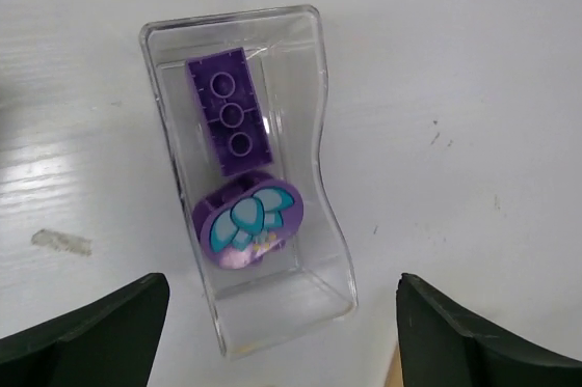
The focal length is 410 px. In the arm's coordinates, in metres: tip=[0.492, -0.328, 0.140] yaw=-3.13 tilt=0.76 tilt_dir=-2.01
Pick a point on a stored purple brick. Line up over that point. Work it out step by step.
Stored purple brick: pixel (229, 116)
Going straight down, the gripper lands at: (220, 242)
Offset right in the picture ≈ 0.009 m
Offset up in the picture ≈ 0.067 m
Picture right, in the arm's axes = (cos(yaw), sin(yaw)) = (cos(-3.13), sin(-3.13)) = (-1.000, -0.012)
Picture up, in the arm's axes = (-sin(yaw), cos(yaw)) = (0.012, -1.000)
Move = offset right × picture right + offset up × picture up = 0.009 × (-1.000, -0.012) + 0.067 × (0.012, -1.000) = (-0.008, -0.067) m
New position = tip + move = (0.492, -0.328) + (-0.008, -0.067) = (0.484, -0.395) m
Distance to move = √((-0.008)² + (-0.067)²) = 0.067 m
Lined up already (within 0.02 m)? 0.067 ≥ 0.02, so no
